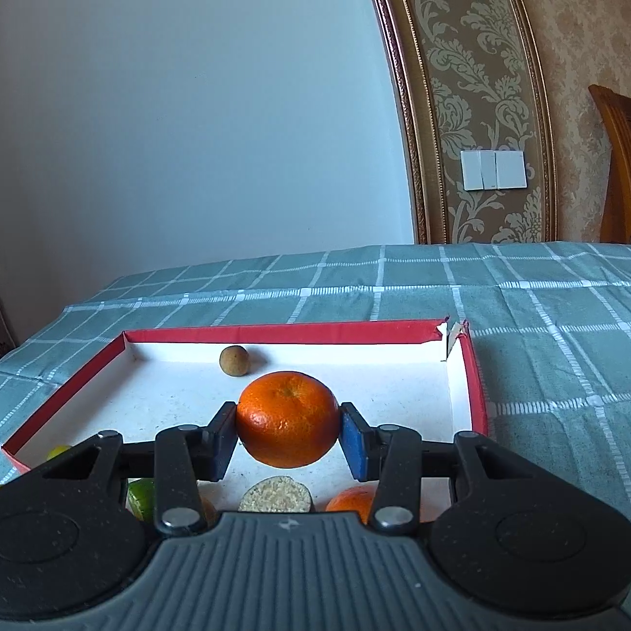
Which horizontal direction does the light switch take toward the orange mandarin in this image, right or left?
Left.
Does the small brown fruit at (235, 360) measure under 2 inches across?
Yep.
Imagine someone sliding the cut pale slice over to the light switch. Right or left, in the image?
Right.
